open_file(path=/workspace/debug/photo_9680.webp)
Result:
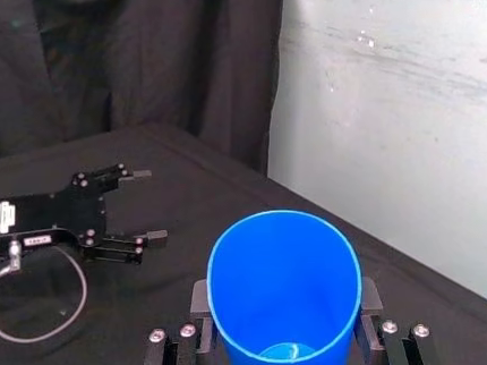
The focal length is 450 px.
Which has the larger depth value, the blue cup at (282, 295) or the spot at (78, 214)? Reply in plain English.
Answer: Between the blue cup at (282, 295) and the spot at (78, 214), the greater distance from the camera belongs to the spot at (78, 214).
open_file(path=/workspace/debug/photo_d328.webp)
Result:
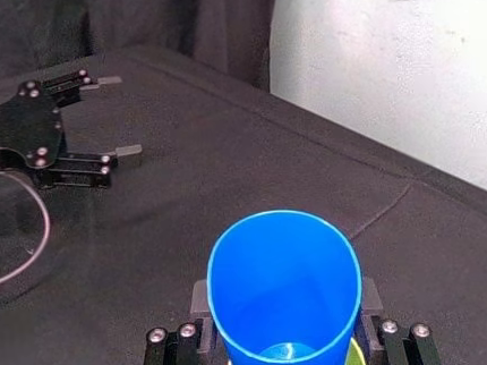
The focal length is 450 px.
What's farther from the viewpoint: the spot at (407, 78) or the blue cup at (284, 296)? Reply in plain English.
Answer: In this photo, of the spot at (407, 78) and the blue cup at (284, 296), the more distant one is the spot at (407, 78).
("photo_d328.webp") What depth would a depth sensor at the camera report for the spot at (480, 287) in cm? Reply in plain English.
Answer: The distance between the lens and the spot at (480, 287) is 33.8 centimetres.
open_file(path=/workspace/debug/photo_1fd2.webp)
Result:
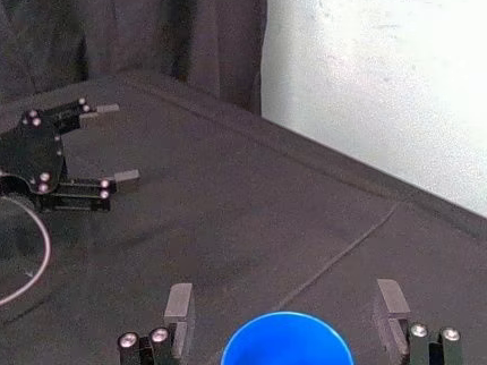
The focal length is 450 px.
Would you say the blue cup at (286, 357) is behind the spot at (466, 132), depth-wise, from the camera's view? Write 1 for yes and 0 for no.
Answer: 0
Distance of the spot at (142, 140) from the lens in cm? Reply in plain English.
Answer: In camera coordinates, the spot at (142, 140) has a depth of 60.5 centimetres.
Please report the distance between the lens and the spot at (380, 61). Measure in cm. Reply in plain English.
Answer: Seen from the camera, the spot at (380, 61) lies at a depth of 76.4 centimetres.
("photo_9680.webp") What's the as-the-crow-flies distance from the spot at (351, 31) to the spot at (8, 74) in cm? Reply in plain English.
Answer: A straight line from the spot at (351, 31) to the spot at (8, 74) would be 61.2 centimetres long.
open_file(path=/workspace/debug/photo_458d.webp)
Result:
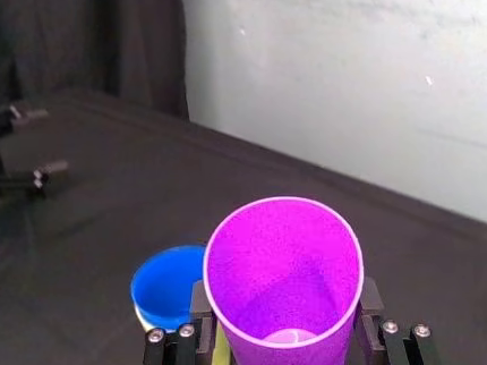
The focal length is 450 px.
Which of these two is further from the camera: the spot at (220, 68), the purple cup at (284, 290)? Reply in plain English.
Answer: Given the spot at (220, 68) and the purple cup at (284, 290), the farther one from the lens is the spot at (220, 68).
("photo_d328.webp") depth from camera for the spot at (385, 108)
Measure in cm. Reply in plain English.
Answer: From where the picture was taken, the spot at (385, 108) is about 80.7 centimetres away.
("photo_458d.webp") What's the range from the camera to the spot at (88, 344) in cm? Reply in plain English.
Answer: The spot at (88, 344) appears at a camera distance of 37.1 centimetres.
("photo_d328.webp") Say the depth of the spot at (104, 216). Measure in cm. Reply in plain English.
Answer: The camera is separated from the spot at (104, 216) by 42.9 centimetres.
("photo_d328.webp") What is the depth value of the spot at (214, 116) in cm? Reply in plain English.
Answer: The distance between the lens and the spot at (214, 116) is 57.6 centimetres.
